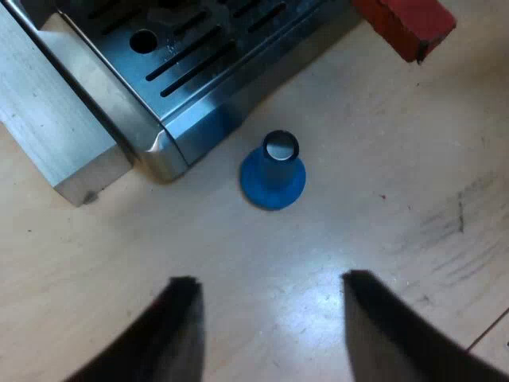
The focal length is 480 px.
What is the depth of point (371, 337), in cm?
9.6
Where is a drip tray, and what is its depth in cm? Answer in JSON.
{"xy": [196, 63], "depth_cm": 34.0}
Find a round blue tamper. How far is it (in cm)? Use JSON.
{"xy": [273, 171], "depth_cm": 32.2}
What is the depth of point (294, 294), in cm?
35.8
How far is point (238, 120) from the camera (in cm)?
37.3
